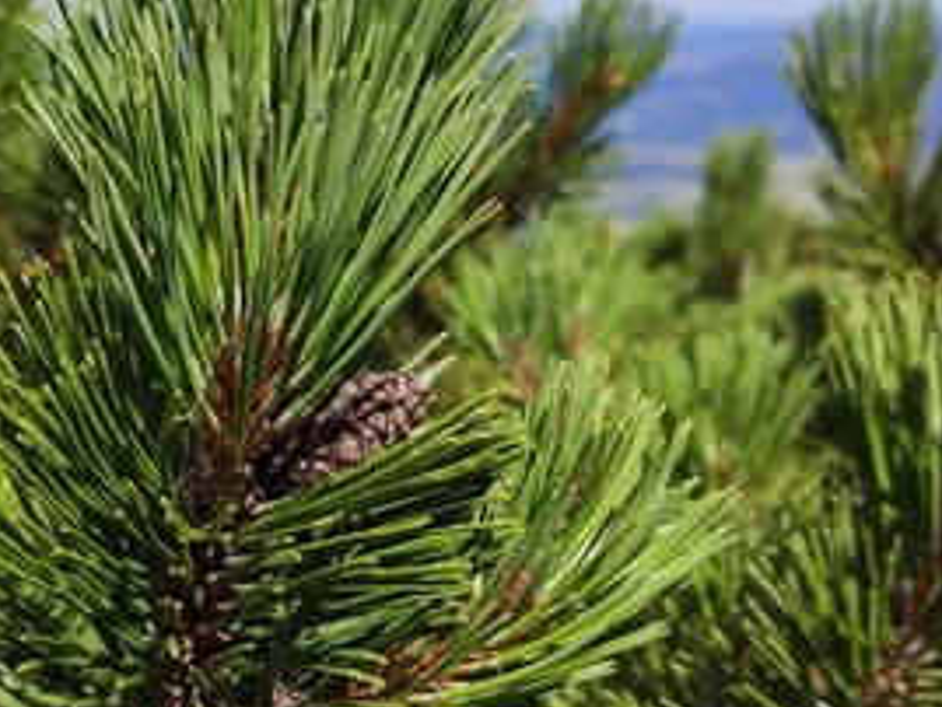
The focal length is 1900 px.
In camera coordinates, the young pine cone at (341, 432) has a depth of 12.0 inches.
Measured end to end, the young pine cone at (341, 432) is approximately 1.3 inches.
